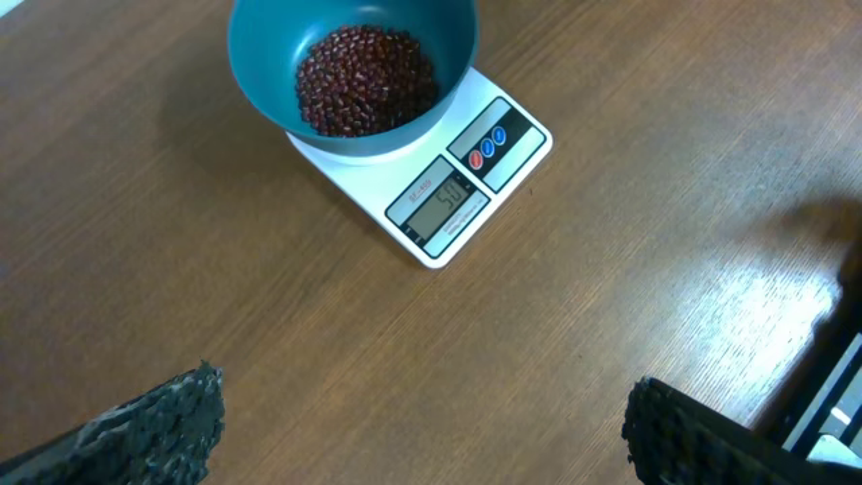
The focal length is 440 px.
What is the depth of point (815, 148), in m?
0.377
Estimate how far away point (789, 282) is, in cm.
34.8
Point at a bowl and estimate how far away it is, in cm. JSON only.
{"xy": [276, 27], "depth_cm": 33.1}
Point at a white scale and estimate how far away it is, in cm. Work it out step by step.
Pixel: (428, 187)
Opposite edges: (361, 206), (481, 75)
Span in pixels = √((481 - 361)² + (206 - 75)²) = 178 px
Real span ≈ 15.2 cm
Distance from the camera = focal length × real span / span in pixels = 440 × 15.2 / 178 = 37.6 cm
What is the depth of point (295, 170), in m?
0.378
